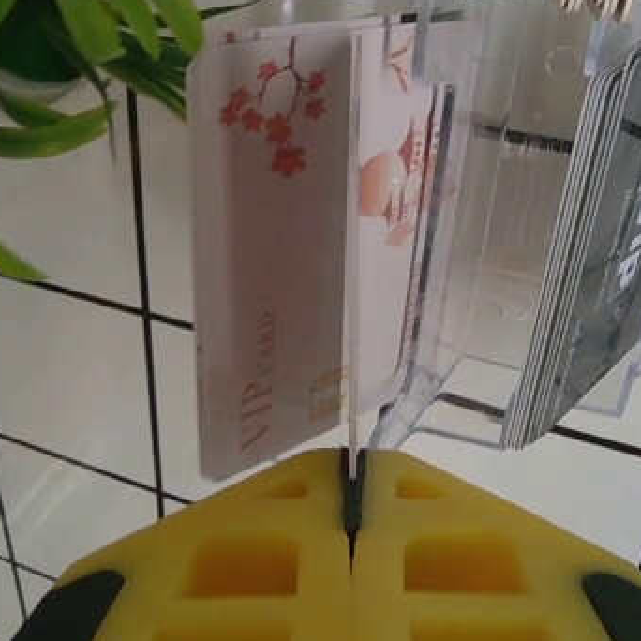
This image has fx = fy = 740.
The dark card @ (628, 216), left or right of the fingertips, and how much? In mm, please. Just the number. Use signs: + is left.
-56
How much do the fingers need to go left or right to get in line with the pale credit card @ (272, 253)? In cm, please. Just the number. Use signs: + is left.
1.4
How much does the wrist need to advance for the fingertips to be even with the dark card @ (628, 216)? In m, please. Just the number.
0.066
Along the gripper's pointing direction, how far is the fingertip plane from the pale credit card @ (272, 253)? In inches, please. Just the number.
1.6
